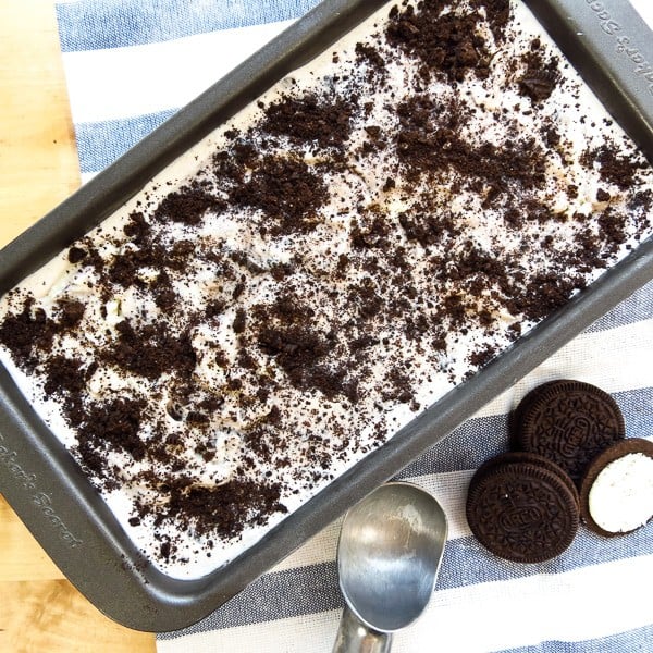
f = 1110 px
The picture puts the ice cream scoop seen at (387, 565) at a depth of 18.1 in.
The distance separating the chocolate sandwich cookie seen at (568, 423) and point (410, 499) is roughly 2.8 in.
The chocolate sandwich cookie seen at (568, 423) lies at roughly 18.1 in from the camera.
Measured from the camera, point (410, 499) is 18.0 in away.
From where the picture was taken, point (365, 532) is about 18.0 in away.
